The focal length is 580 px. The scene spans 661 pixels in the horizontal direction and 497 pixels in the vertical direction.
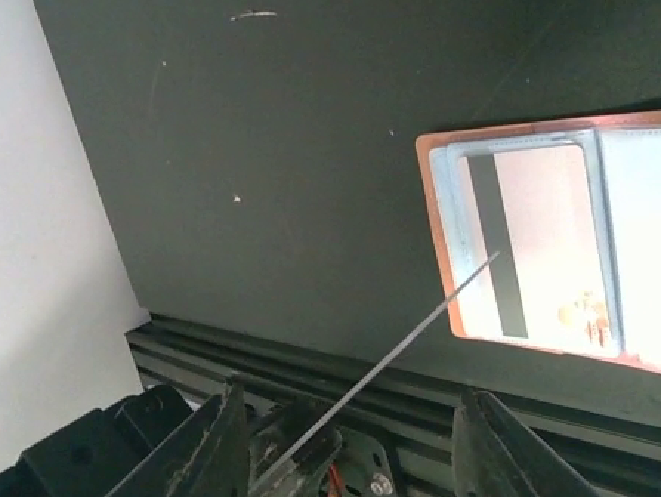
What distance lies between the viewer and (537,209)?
9.17 inches

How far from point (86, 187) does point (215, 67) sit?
345 mm

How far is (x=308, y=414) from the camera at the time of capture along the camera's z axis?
0.130 meters

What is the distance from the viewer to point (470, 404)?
3.46 inches

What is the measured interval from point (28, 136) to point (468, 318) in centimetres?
52.9

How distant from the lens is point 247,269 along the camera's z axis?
1.425ft

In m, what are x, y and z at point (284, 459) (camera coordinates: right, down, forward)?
(-0.009, 0.044, 0.122)

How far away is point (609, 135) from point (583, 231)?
0.039 metres

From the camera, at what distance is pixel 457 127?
258 mm

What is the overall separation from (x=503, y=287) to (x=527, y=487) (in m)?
0.202

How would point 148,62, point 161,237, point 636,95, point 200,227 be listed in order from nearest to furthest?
point 636,95
point 148,62
point 200,227
point 161,237

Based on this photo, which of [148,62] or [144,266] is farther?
[144,266]

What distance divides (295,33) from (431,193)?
0.117 meters

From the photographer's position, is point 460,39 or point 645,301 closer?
point 645,301

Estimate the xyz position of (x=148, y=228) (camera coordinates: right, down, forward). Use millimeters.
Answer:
(-168, -19, 535)

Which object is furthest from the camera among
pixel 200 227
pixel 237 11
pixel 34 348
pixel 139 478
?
pixel 34 348

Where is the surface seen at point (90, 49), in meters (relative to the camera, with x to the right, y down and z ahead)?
(-0.207, -0.172, 0.491)

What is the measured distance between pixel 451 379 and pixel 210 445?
265mm

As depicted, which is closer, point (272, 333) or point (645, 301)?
point (645, 301)

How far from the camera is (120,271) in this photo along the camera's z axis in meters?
0.679

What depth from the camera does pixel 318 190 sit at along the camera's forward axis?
1.125ft

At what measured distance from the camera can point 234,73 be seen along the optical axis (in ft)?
1.180

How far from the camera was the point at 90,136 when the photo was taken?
559 millimetres
